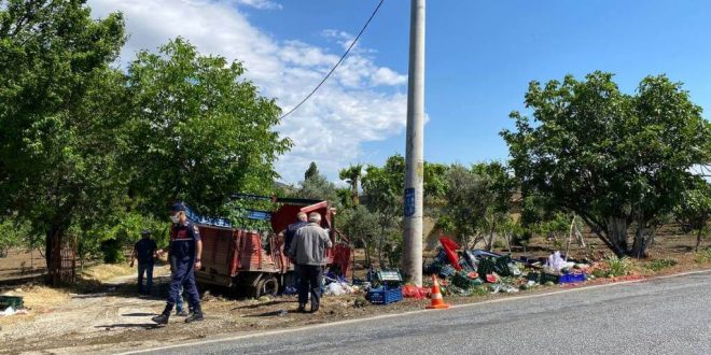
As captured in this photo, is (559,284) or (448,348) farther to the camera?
(559,284)

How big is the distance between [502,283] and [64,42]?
12.2 meters

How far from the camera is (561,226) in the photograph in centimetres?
2850

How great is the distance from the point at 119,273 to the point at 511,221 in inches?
694

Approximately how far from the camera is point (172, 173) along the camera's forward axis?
47.2 feet

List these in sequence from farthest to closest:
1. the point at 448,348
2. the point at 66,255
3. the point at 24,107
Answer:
the point at 66,255, the point at 24,107, the point at 448,348

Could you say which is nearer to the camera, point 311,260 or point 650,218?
point 311,260

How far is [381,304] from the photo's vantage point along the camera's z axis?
10.1 metres

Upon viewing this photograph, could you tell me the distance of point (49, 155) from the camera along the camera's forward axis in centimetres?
1281

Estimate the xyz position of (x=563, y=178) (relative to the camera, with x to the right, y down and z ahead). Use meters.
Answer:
(6.61, 0.02, 18.39)

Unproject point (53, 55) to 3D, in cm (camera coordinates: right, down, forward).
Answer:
(-708, -286, 1358)

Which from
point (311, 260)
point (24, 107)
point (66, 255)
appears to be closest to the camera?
point (311, 260)

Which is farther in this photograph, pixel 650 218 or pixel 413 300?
pixel 650 218

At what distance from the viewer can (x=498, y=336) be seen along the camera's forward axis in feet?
22.5

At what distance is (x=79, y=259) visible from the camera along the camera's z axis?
2544cm

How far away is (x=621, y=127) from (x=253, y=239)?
13.1 meters

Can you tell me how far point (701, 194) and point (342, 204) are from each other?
1676 centimetres

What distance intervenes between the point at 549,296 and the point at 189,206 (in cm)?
872

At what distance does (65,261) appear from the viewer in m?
16.7

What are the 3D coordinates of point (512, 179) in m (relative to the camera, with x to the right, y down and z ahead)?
(5.36, 0.06, 19.81)

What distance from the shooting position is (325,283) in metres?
12.7

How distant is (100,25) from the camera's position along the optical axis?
15.3 metres

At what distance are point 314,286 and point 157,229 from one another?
16.0 meters
